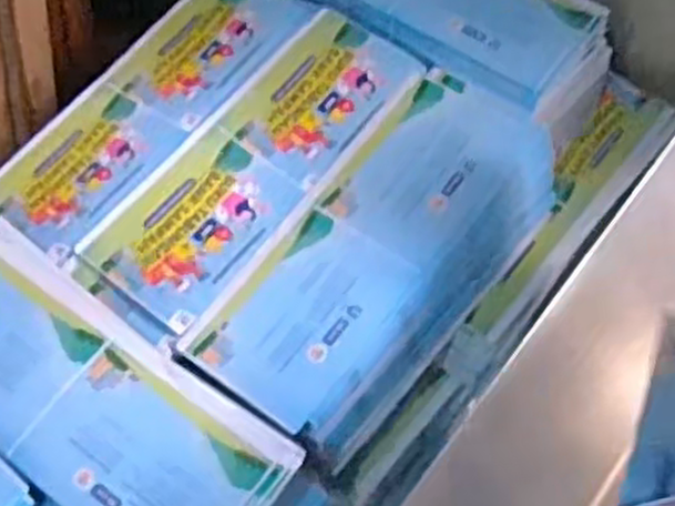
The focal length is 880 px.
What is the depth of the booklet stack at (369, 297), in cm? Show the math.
Edges: (516, 108), (259, 413)
Real size ~ 32.6 cm
Apparent size = sqrt((516 - 259)**2 + (413 - 108)**2) = 399 px
Distance from the camera = focal length * real size / apparent size = 880 * 32.6 / 399 = 71.9 cm
